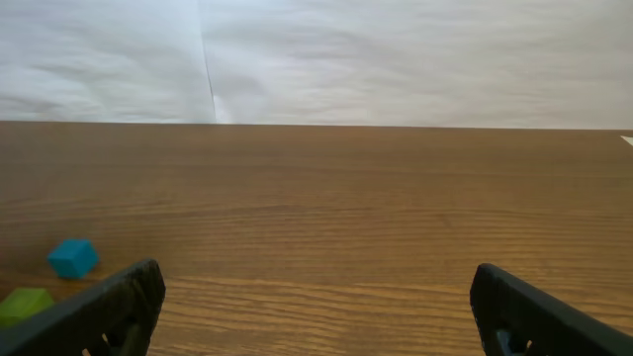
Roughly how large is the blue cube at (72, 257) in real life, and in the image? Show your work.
Actual size ≈ 3.8 cm
Opposite edges: (61, 244), (86, 273)
Size in pixels = √((86 − 61)² + (273 − 244)²) = 38 px
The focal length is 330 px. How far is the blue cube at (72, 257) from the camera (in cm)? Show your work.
Distance = focal length × actual size ÷ size in pixels = 330 × 3.8 ÷ 38 = 33.0 cm
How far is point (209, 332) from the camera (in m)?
0.271
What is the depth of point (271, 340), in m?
0.265
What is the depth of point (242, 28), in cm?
54.8
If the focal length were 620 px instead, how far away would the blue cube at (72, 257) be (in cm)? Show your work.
Distance = focal length × actual size ÷ size in pixels = 620 × 3.8 ÷ 38 = 62.0 cm
